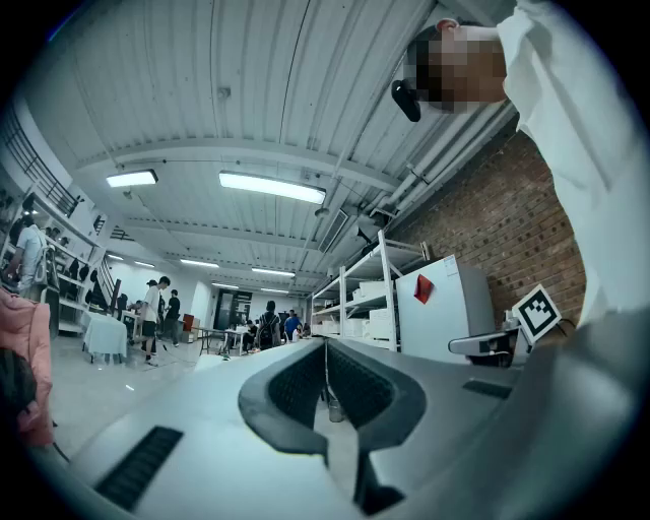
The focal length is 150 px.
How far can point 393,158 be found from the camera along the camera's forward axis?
1.59 m

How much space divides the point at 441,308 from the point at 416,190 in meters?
1.36

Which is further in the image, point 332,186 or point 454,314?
point 332,186

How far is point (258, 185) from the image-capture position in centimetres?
154.9

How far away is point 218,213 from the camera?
2.56m

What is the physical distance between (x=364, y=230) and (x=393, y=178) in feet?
2.95

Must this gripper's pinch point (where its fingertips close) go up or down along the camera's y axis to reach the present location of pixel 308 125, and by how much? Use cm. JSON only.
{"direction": "up", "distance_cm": 146.7}

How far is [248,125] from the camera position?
4.010ft

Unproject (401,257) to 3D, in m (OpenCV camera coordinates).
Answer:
(0.880, -0.043, 1.615)

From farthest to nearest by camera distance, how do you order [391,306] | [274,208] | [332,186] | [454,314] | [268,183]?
1. [274,208]
2. [332,186]
3. [268,183]
4. [391,306]
5. [454,314]

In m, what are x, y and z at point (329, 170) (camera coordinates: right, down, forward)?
(0.071, -1.033, 1.586)

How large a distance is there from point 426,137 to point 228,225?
3645mm

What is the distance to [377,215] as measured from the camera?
220.2cm

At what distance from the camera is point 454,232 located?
4.261ft

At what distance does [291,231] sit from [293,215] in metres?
0.50

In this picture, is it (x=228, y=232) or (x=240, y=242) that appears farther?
(x=240, y=242)

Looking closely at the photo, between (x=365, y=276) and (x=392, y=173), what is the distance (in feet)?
5.00

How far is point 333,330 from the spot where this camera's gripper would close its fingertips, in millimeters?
2528

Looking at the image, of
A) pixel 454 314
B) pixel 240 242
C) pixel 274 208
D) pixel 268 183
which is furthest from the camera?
pixel 240 242

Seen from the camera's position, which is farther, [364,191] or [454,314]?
[364,191]

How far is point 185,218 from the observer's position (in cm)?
259.1

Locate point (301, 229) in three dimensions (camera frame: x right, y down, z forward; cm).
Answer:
(-45.0, -65.6, 305.4)

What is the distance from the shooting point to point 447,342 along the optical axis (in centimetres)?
68.7

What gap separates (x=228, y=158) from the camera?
5.127ft

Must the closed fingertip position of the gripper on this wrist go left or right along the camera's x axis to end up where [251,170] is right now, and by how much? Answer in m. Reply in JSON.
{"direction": "left", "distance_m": 0.965}

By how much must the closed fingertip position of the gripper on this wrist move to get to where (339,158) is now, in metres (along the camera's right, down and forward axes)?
(0.166, -1.140, 1.336)

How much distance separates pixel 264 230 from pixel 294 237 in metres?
0.65
